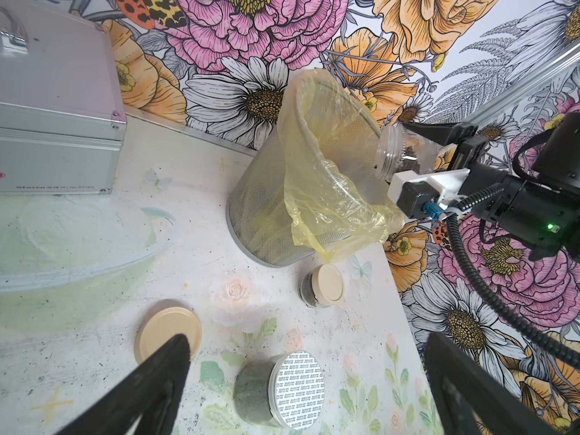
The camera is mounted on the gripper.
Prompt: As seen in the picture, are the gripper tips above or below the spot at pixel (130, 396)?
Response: above

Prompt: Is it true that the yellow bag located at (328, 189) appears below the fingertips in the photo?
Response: no

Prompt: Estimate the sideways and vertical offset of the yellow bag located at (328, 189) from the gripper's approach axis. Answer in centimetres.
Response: 2.2 cm right and 2.7 cm down

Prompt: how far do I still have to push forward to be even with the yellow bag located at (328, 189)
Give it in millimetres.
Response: 221 mm

